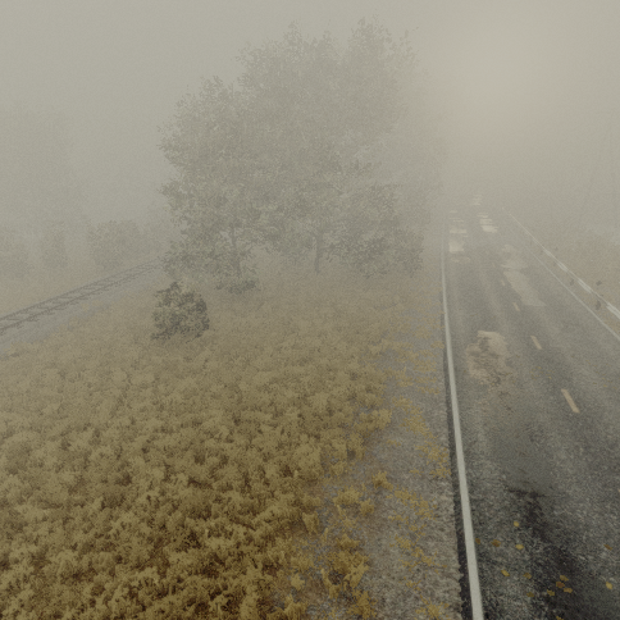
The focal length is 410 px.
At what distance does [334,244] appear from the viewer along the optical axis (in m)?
31.8

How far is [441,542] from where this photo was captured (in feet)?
30.0

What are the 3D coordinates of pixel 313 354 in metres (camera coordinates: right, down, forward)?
(0.08, 2.06, 18.60)

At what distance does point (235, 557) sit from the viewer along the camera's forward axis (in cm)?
859

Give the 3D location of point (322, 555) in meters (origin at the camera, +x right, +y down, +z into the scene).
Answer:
(0.25, 5.45, 8.77)

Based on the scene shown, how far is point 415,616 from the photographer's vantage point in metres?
7.57

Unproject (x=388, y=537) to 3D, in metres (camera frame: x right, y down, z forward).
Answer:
(1.78, 5.25, 9.26)

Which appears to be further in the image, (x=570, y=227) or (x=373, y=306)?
(x=570, y=227)

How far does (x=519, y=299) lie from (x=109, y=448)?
2303 cm

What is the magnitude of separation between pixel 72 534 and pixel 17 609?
5.58 feet

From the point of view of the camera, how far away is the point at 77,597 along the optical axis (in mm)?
7437

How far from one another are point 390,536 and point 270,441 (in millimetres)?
4280

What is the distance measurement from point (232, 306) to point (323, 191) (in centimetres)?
843

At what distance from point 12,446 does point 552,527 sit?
14.9 meters

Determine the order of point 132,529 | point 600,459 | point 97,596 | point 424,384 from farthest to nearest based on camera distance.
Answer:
point 424,384 > point 600,459 > point 132,529 > point 97,596

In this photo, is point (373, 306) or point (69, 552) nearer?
point (69, 552)

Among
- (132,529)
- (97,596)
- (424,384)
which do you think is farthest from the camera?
(424,384)

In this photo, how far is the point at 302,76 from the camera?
2562 centimetres

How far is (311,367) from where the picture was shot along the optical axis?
16965 mm

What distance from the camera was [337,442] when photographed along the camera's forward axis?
40.5 feet

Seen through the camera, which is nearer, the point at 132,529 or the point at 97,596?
the point at 97,596

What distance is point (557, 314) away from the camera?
2259cm
